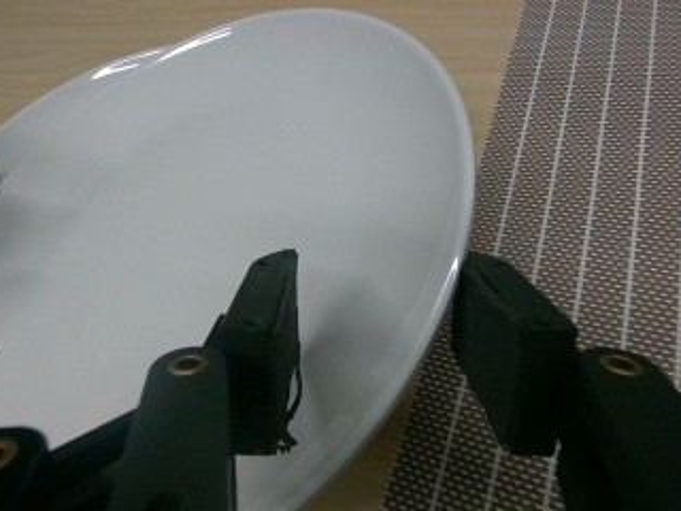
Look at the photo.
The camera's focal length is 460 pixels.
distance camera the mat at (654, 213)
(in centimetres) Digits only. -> 14.4
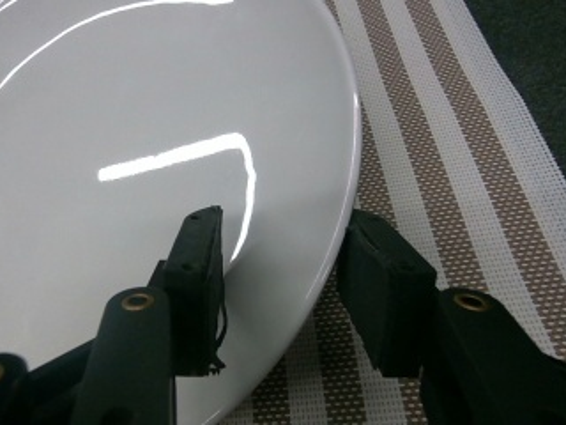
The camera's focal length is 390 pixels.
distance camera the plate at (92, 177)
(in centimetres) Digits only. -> 14.3
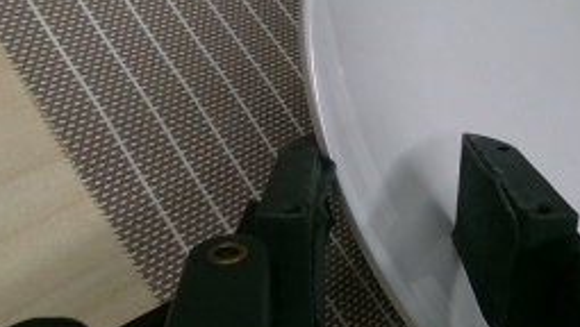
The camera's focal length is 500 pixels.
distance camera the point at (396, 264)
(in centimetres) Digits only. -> 9.1
